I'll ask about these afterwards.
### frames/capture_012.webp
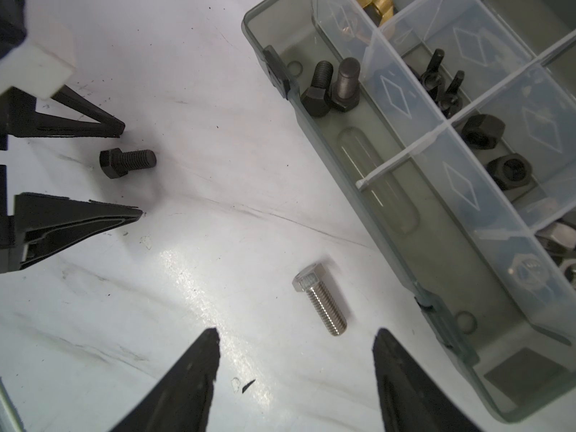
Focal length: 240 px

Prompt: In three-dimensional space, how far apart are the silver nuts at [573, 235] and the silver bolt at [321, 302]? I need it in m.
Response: approx. 0.172 m

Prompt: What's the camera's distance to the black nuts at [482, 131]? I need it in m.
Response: approx. 0.171 m

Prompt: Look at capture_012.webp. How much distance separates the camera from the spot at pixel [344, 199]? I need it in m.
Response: approx. 0.205 m

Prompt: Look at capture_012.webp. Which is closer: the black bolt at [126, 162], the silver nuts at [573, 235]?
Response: the silver nuts

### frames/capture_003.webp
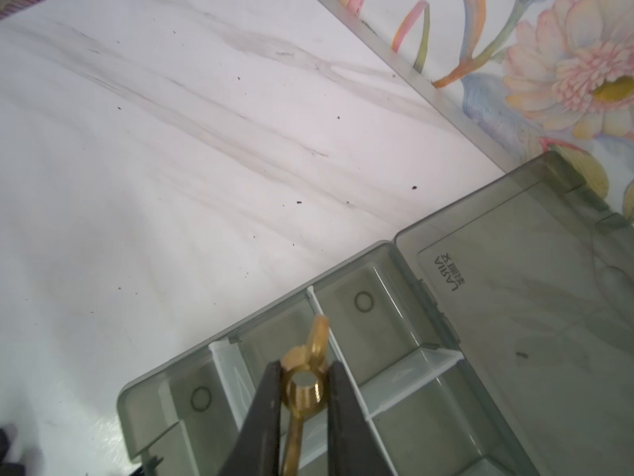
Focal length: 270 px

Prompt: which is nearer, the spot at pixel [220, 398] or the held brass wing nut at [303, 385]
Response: the held brass wing nut at [303, 385]

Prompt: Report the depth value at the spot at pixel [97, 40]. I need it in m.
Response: approx. 0.294 m

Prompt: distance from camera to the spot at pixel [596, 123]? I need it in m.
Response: approx. 0.224 m

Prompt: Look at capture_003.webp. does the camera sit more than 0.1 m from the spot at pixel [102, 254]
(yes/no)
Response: yes

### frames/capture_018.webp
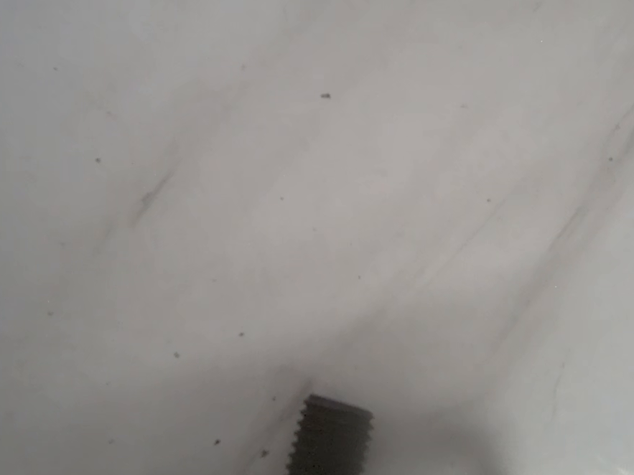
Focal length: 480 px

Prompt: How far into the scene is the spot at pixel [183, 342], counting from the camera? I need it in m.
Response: approx. 0.103 m

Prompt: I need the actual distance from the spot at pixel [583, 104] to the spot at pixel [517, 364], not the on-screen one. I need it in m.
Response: approx. 0.061 m

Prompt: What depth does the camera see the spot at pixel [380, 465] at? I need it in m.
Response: approx. 0.102 m

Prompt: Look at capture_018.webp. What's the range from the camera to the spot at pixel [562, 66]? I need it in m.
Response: approx. 0.116 m

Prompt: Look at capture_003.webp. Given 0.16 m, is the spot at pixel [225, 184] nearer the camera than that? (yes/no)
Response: no

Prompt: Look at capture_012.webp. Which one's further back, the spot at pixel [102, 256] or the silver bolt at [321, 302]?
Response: the spot at pixel [102, 256]

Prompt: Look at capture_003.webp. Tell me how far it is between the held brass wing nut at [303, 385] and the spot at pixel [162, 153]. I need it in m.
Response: approx. 0.255 m

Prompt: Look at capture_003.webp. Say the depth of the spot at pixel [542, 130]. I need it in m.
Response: approx. 0.255 m

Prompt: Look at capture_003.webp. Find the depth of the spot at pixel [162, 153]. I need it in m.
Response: approx. 0.252 m

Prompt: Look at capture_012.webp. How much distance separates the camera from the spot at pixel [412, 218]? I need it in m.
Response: approx. 0.193 m

